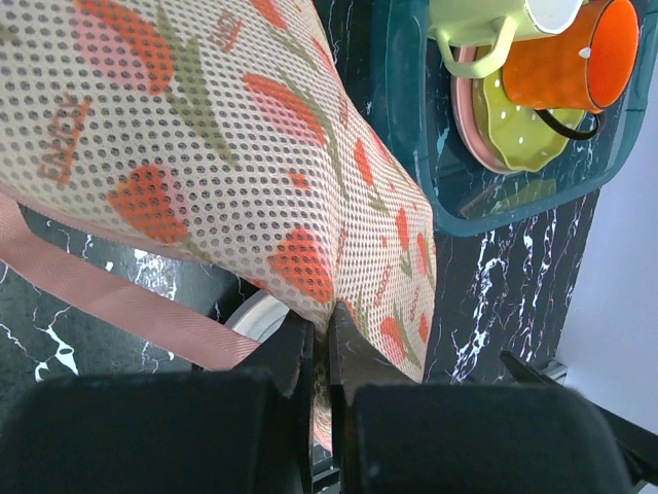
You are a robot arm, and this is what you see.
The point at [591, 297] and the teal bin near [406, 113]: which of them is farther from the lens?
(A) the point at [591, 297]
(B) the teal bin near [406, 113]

(A)

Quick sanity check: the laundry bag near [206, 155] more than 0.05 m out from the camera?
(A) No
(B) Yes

(B)

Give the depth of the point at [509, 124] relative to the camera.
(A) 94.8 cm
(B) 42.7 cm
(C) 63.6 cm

(B)

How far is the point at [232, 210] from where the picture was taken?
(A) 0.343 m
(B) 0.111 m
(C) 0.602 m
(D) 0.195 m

(B)

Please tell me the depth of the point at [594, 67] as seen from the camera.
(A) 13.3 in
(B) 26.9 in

(A)

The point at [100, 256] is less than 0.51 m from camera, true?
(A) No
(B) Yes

(B)

